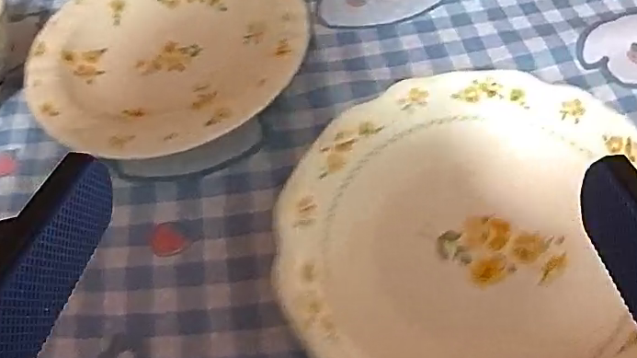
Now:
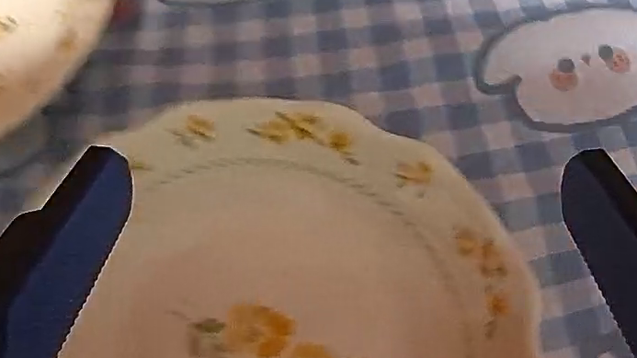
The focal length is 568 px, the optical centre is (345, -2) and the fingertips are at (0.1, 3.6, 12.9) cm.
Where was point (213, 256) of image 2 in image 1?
[443, 187]
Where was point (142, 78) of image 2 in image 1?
[333, 81]
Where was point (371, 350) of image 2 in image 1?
[567, 230]
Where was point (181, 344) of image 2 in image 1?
[433, 253]
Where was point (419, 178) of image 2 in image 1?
[575, 110]
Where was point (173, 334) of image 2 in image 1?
[425, 247]
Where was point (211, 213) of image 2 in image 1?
[432, 158]
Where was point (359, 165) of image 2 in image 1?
[531, 109]
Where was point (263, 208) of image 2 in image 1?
[469, 149]
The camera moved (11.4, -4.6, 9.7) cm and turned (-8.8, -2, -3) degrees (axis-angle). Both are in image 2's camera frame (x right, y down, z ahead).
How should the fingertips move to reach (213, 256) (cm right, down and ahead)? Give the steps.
Match in image 1: (443, 187)
Lens distortion: too large to triangulate
Depth by eye ≈ 21.5 cm
Right of the camera ≈ -5.5 cm
Down from the camera ≈ 10.7 cm
From the fingertips = (right, down, depth) − fingertips = (-5.5, 10.7, 21.5) − (0.1, 3.6, 12.9) = (-5.6, 7.1, 8.6) cm
Between the fingers? no
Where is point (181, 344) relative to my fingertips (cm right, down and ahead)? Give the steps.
Match in image 1: (433, 253)
Lens distortion: too large to triangulate
Depth by eye ≈ 18.9 cm
Right of the camera ≈ -6.5 cm
Down from the camera ≈ 13.8 cm
From the fingertips = (right, down, depth) − fingertips = (-6.5, 13.8, 18.9) − (0.1, 3.6, 12.9) = (-6.6, 10.2, 6.0) cm
Between the fingers? no
